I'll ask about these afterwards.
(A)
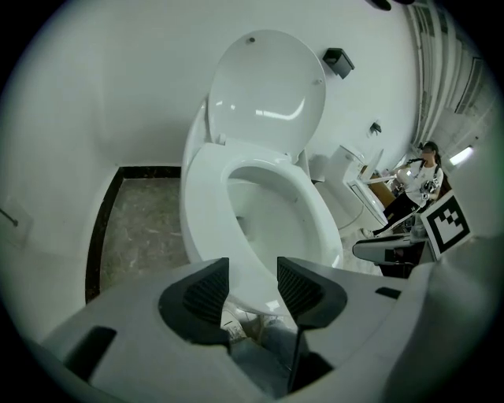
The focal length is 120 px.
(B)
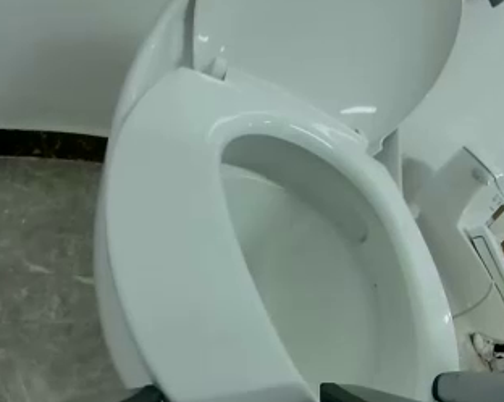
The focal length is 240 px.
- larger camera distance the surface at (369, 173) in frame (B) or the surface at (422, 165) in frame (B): The surface at (422, 165) in frame (B)
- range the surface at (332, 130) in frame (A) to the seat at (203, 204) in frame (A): 1.20 m
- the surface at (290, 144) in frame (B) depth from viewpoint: 0.30 m
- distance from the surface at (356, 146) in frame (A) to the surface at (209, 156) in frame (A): 1.74 m
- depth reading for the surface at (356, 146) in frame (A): 1.13 m
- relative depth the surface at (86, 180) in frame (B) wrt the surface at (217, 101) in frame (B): 0.42 m
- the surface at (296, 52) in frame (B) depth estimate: 0.32 m
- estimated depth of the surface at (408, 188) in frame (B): 1.18 m
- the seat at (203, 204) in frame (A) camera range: 0.18 m
